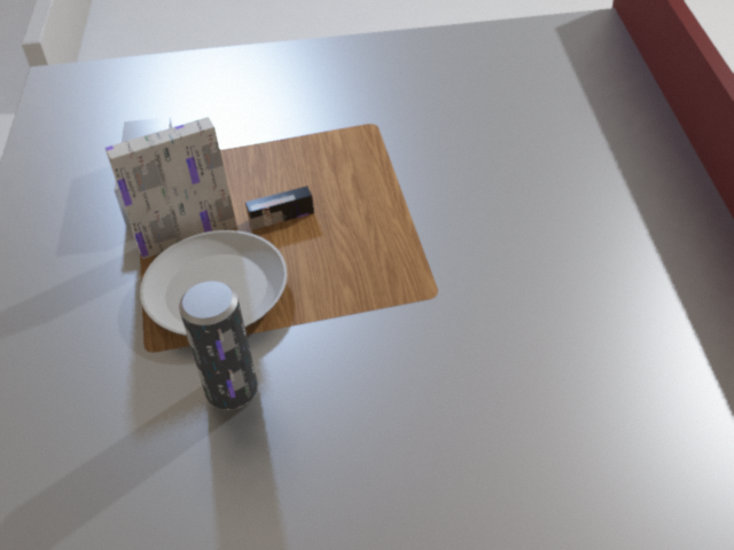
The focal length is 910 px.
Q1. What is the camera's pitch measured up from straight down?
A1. 45 deg

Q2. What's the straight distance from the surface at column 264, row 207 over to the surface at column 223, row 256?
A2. 7.5 centimeters

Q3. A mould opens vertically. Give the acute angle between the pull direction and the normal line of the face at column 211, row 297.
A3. 0 deg

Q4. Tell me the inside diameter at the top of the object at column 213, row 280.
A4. 15.4 centimeters

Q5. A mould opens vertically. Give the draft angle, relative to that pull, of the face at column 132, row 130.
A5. 90 deg

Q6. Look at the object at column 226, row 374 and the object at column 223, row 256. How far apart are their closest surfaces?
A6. 3.3 centimeters

